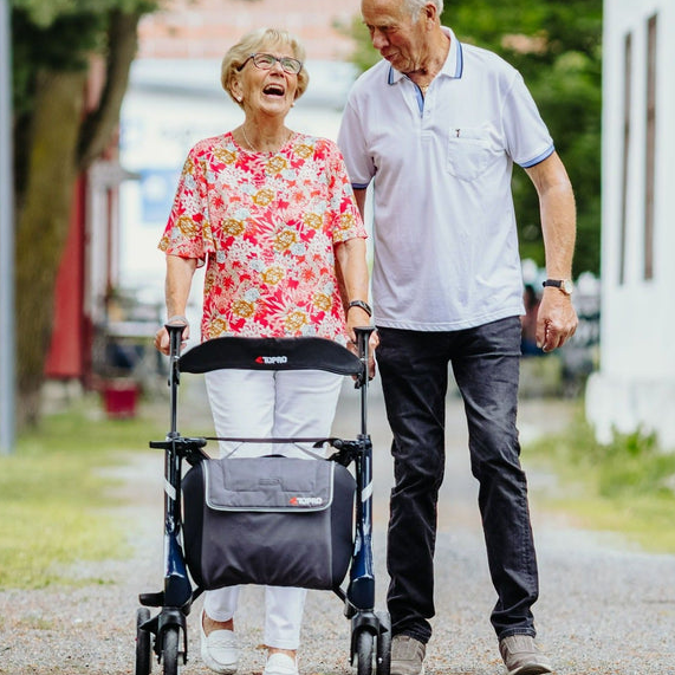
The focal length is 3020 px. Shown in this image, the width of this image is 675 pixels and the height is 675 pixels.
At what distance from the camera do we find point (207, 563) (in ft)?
27.3

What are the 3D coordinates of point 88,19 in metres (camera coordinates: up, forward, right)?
(2.59, 24.59, -2.03)

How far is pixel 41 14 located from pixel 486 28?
3085cm

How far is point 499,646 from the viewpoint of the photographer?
372 inches

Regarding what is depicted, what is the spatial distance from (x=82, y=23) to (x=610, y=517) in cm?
842

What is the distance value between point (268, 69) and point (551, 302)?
3.66 ft

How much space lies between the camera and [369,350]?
8679 mm

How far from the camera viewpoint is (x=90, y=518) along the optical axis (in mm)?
17066

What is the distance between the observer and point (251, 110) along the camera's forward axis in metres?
8.80

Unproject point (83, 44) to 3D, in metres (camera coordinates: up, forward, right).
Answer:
(2.41, 24.82, -2.09)

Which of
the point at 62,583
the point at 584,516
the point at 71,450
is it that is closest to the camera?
the point at 62,583

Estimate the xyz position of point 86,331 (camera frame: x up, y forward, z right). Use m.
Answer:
(0.09, 45.80, -3.80)

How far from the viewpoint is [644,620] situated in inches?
452

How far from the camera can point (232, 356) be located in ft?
27.8

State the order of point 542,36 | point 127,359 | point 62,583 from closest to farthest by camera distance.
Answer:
point 62,583, point 127,359, point 542,36

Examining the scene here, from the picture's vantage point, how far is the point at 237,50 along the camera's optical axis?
8.79 m

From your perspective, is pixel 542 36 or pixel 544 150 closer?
pixel 544 150

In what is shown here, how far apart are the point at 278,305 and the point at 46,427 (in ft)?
75.9

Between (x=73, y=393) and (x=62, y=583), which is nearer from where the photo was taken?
(x=62, y=583)

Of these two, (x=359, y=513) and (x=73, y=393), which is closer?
(x=359, y=513)

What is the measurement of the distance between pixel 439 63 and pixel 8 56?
1586cm

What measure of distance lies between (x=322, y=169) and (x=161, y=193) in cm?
4119

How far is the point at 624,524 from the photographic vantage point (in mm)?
17434
